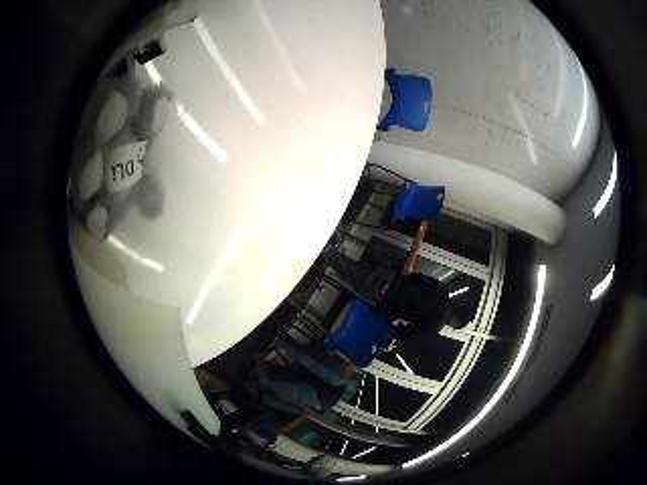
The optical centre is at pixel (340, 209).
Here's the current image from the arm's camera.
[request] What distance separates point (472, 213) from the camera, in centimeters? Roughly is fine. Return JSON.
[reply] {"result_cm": 253}
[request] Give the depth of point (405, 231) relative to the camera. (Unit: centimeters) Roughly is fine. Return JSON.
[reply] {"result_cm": 297}
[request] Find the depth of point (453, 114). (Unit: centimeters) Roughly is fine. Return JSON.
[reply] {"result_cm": 121}
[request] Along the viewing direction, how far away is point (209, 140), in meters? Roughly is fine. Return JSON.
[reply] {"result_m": 0.11}
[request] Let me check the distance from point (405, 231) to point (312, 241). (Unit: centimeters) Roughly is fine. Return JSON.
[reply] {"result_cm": 300}
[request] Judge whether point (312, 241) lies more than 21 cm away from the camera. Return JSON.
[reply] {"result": true}
